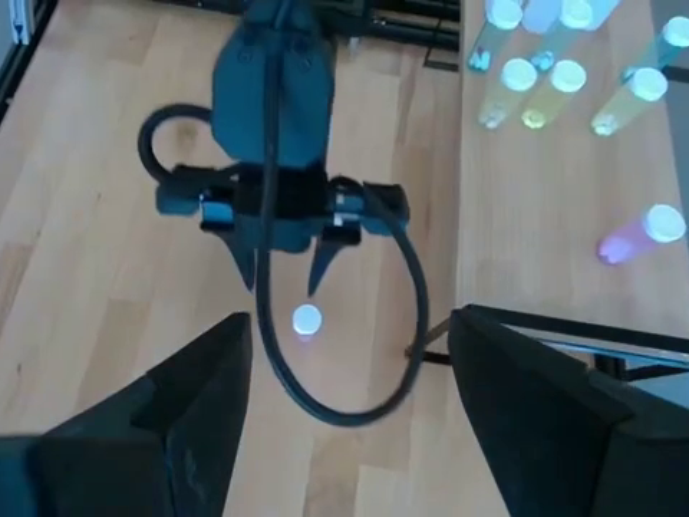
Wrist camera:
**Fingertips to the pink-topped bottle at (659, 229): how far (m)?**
About 0.316 m straight-line.

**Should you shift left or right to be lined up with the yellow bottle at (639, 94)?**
I'm going with right.

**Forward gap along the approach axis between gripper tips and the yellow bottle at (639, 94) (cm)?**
Estimated 29.1 cm.

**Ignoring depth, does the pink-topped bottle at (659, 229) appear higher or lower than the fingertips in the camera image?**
In the camera image, the pink-topped bottle at (659, 229) appears higher than the fingertips.

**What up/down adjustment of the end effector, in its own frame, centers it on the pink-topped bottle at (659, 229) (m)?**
It's 0.039 m down in the gripper's frame.

